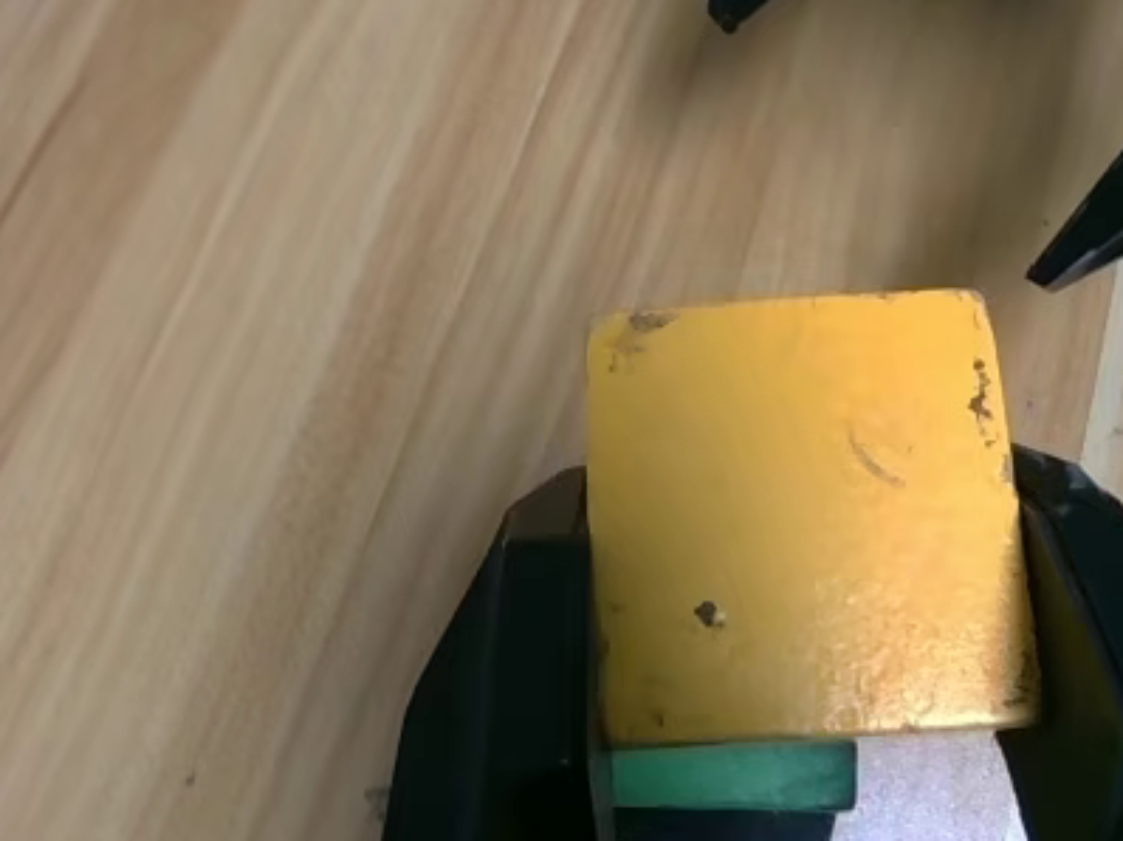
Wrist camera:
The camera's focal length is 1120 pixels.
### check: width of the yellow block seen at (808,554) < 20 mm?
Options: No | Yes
No

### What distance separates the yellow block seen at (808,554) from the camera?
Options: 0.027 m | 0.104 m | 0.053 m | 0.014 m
0.104 m

